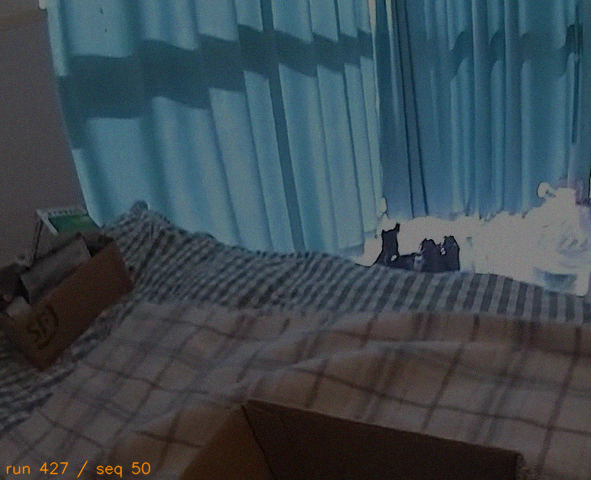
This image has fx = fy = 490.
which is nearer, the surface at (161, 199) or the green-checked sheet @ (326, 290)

the green-checked sheet @ (326, 290)

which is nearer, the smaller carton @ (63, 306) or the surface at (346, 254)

the smaller carton @ (63, 306)

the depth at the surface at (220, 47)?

approximately 1.30 metres

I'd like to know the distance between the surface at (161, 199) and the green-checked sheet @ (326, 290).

approximately 0.75 metres

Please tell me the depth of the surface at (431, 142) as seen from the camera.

approximately 2.26 metres

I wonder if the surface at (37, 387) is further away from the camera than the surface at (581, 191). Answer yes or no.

no

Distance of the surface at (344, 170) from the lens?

approximately 1.95 metres

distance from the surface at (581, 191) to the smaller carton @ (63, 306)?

approximately 2.00 metres

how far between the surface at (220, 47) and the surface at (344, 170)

approximately 0.81 metres

